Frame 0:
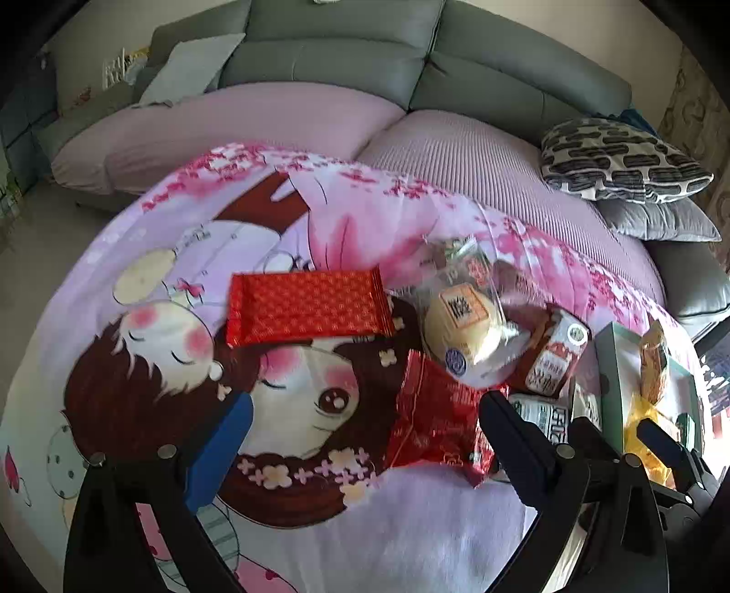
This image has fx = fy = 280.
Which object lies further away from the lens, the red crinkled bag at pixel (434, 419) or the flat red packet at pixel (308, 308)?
flat red packet

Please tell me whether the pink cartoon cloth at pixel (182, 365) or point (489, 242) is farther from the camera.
point (489, 242)

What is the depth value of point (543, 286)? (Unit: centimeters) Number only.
26.3

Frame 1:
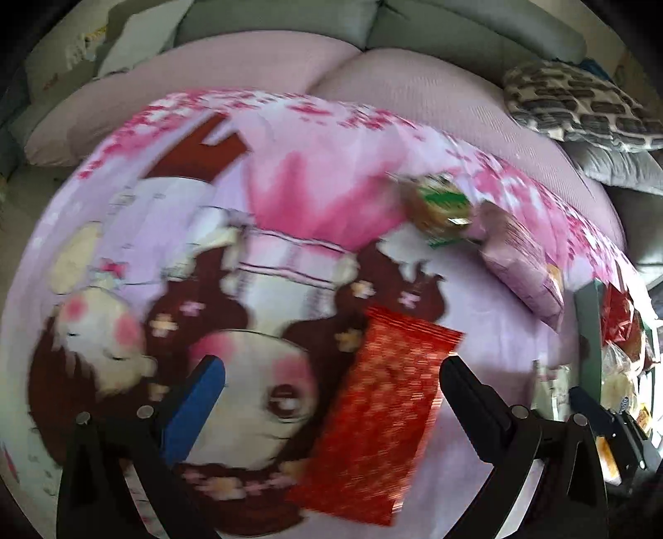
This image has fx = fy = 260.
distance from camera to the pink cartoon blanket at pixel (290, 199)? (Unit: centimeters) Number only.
16.7

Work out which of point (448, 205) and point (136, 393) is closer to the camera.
point (136, 393)

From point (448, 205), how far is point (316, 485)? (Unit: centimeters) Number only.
19.9

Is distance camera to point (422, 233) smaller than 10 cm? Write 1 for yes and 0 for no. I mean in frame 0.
0

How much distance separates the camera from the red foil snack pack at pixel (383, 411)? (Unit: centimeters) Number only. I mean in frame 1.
11.7

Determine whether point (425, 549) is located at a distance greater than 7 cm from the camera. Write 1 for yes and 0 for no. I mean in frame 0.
1

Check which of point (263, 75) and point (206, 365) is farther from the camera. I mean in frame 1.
point (263, 75)

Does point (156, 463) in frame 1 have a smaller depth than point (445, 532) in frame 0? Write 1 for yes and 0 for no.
1

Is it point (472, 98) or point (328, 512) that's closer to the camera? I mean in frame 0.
point (328, 512)

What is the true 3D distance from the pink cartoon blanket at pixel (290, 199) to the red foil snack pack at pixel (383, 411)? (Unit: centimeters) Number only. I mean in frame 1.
14.3

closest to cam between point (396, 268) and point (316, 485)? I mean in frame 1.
point (316, 485)

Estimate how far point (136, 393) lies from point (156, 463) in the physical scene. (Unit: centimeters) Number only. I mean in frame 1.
9.9

